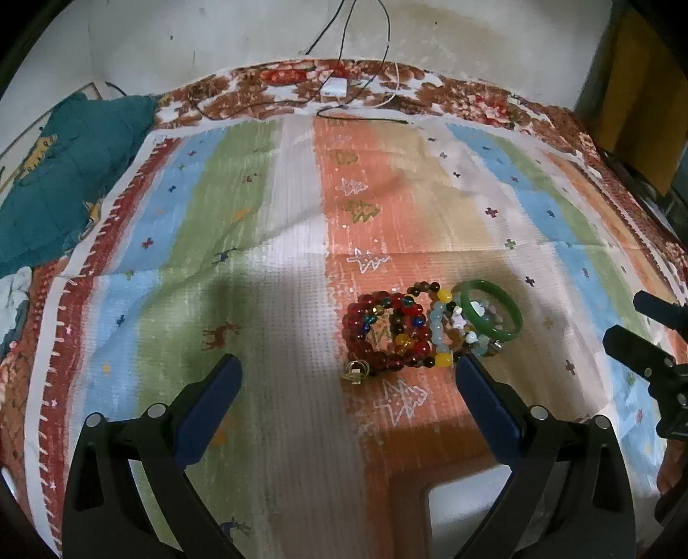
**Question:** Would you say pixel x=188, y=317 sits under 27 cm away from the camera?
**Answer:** Yes

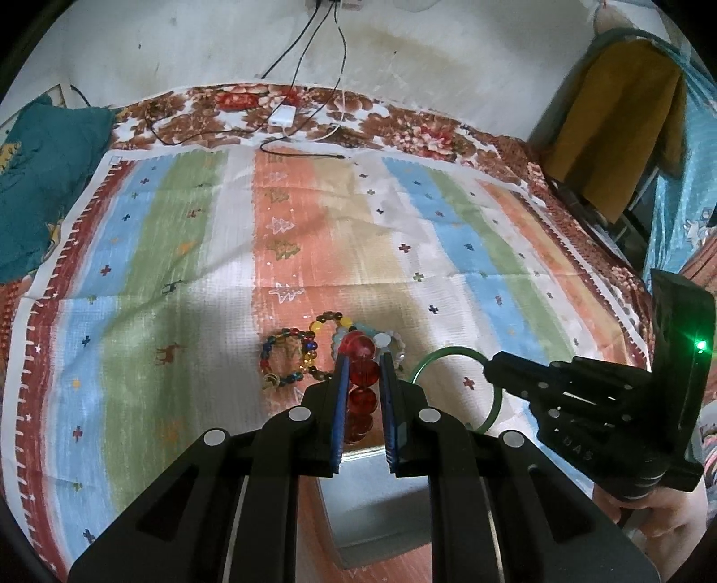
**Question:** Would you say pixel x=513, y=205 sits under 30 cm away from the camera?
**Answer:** No

